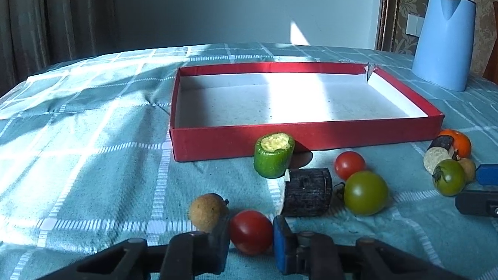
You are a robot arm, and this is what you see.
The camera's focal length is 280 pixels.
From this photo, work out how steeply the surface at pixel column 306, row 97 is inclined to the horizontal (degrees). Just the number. 2
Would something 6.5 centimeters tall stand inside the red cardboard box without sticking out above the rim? no
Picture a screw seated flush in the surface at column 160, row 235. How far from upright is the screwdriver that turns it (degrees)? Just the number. 0
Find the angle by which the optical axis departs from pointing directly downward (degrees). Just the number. 59
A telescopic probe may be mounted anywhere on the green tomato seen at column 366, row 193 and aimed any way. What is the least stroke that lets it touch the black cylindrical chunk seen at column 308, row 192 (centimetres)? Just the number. 1.5
